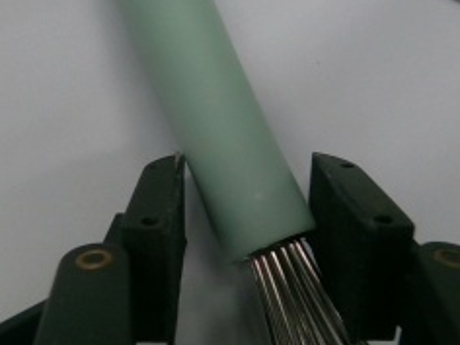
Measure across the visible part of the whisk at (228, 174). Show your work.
Real size ≈ 2.0 cm
Opposite edges: (198, 189), (279, 150)
Apparent size = √((279 - 198)² + (189 - 150)²) = 90 px
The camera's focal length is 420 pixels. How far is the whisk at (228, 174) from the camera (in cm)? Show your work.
Depth = focal length × real size / apparent size = 420 × 2.0 / 90 = 9.3 cm
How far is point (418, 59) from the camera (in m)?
0.13
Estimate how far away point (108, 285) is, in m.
0.06
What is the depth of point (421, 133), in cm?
12.5
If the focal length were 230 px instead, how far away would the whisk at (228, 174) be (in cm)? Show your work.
Depth = focal length × real size / apparent size = 230 × 2.0 / 90 = 5.1 cm
